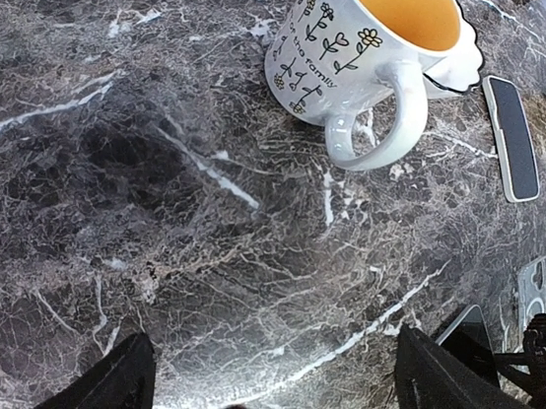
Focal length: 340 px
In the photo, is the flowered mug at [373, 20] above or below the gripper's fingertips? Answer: above
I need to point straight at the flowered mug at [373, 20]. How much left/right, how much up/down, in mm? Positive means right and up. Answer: [+44, +95]
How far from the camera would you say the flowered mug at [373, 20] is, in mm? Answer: 135
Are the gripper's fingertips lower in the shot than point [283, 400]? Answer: no
